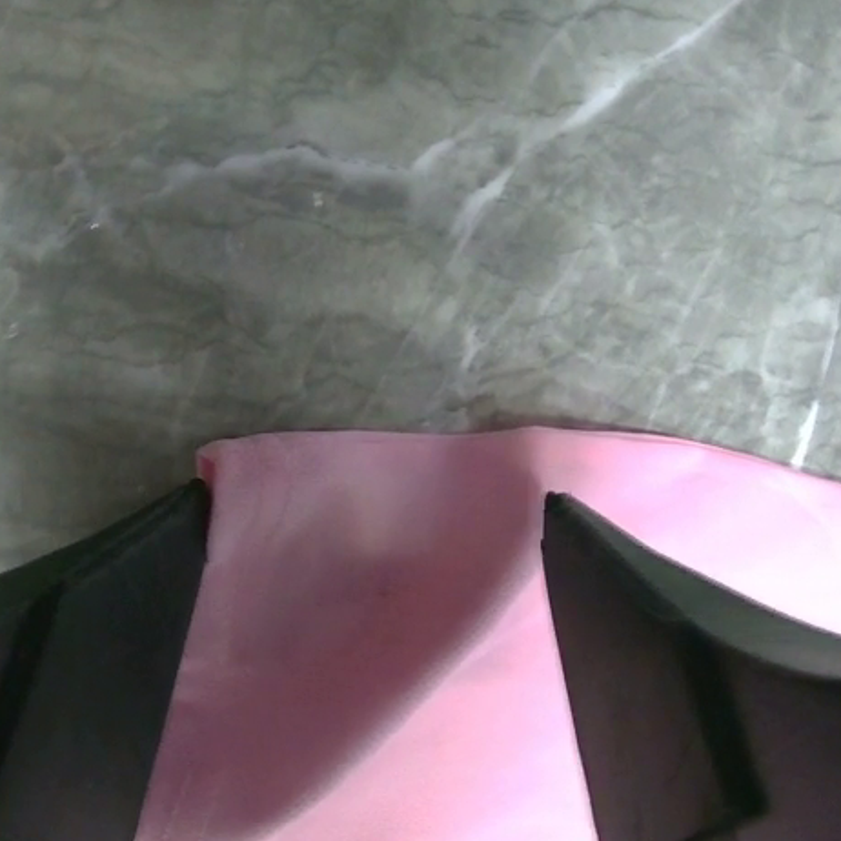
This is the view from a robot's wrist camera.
Please tell me the depth of the pink cloth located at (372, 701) as seen from the camera.

Roughly 17.3 cm

